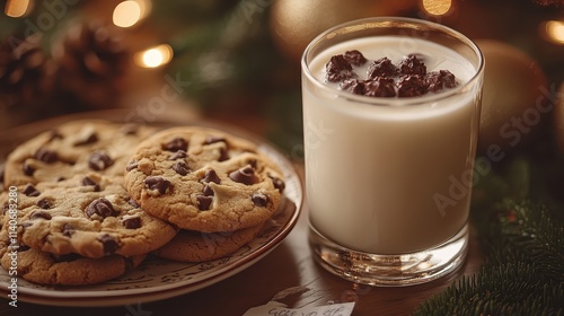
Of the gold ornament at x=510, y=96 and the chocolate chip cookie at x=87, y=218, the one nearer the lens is the chocolate chip cookie.
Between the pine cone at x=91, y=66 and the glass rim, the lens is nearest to the glass rim.
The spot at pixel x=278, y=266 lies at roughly 56.3 cm from the camera.
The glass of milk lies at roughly 50.9 cm from the camera.
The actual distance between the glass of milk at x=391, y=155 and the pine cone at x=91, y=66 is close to 25.5 cm.
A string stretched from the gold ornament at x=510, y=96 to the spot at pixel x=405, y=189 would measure 11.3 cm.
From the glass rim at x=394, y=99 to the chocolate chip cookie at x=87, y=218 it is 15.2 cm.
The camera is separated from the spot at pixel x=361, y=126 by 50.5 cm.
